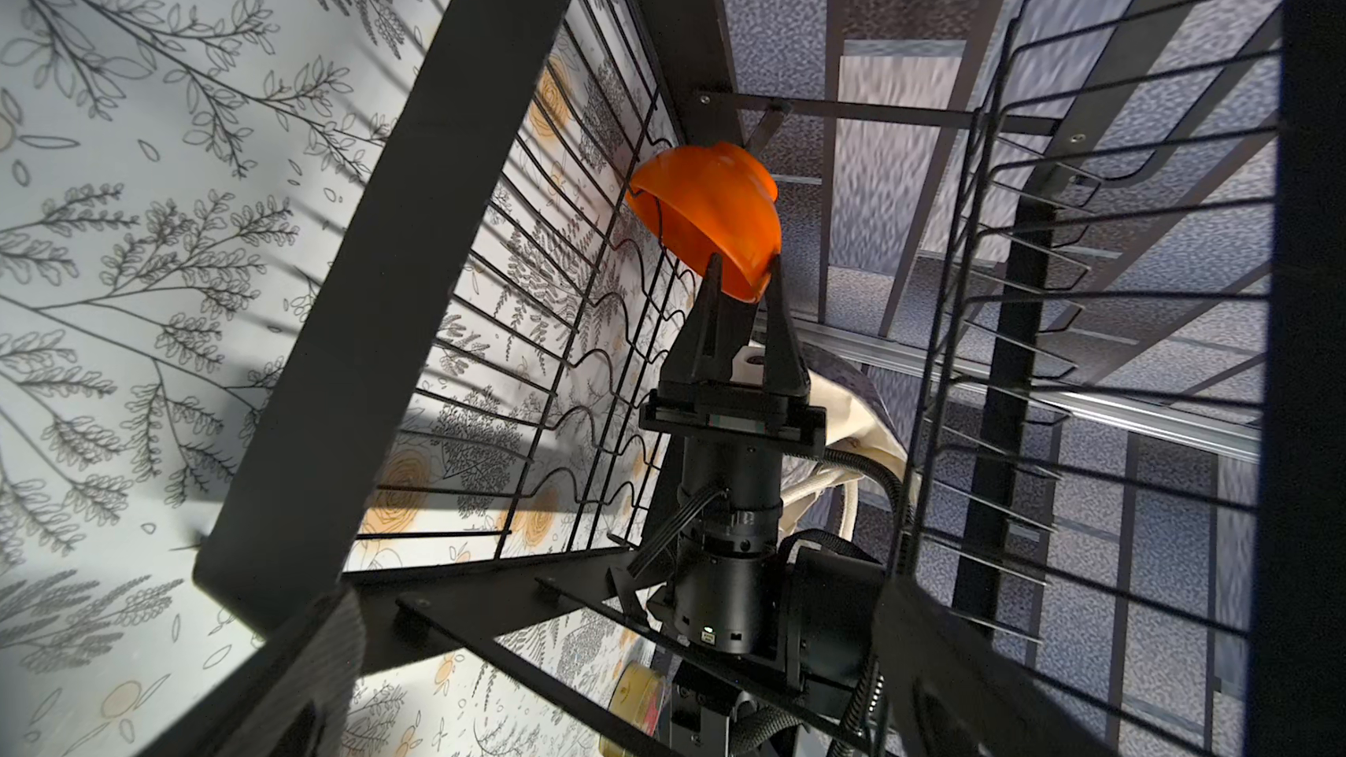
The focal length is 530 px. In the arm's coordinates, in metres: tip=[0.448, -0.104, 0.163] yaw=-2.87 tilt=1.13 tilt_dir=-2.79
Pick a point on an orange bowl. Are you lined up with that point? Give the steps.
Orange bowl: at (703, 194)
Spot straight below the gripper: (171, 411)
Error right in the image ~ 0.220 m
Error up in the image ~ 0.024 m
Image right, in the arm's axes = (cos(yaw), sin(yaw)) = (cos(-2.87), sin(-2.87)) = (-0.963, -0.268)
Image up, in the arm's axes = (-sin(yaw), cos(yaw)) = (0.268, -0.963)
Move = error right * image right + error up * image up = 0.220 * (-0.963, -0.268) + 0.024 * (0.268, -0.963) = (-0.205, -0.082) m
Goal = tip + move = (0.448, -0.104) + (-0.205, -0.082) = (0.243, -0.186) m
Length of the move = sqrt((-0.205)**2 + (-0.082)**2) = 0.221 m
Lined up (within 0.02 m)? 0.221 >= 0.02, so no
